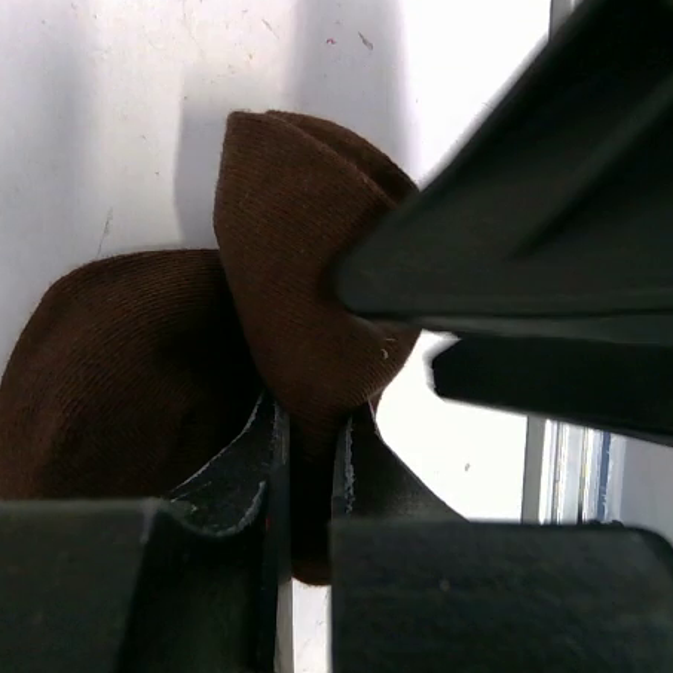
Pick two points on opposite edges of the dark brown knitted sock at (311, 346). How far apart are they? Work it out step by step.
Real span ≈ 3.5 cm
Edge pixels: (249, 348), (411, 344)
Span in the image = √((411 − 249)² + (348 − 344)²) = 162 px
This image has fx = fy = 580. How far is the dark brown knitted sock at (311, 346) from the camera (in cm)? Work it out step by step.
Depth = focal length × real span ÷ span in the image = 580 × 3.5 ÷ 162 = 12.5 cm
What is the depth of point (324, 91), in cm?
16.8
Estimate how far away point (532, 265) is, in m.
0.09
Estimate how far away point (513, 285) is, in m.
0.09
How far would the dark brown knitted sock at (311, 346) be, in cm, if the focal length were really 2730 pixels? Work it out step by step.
Depth = focal length × real span ÷ span in the image = 2730 × 3.5 ÷ 162 = 59.0 cm
